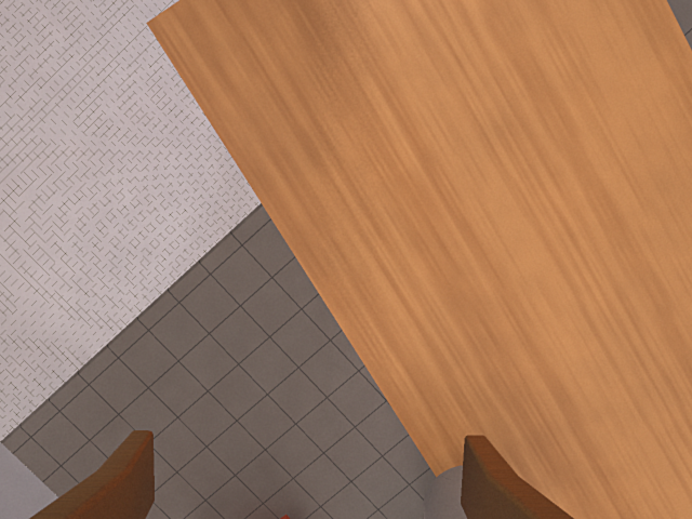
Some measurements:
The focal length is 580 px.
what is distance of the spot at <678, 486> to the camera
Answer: 36.9 centimeters
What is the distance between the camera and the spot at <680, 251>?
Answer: 34.4 centimeters
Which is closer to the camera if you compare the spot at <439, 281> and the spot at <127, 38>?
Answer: the spot at <439, 281>
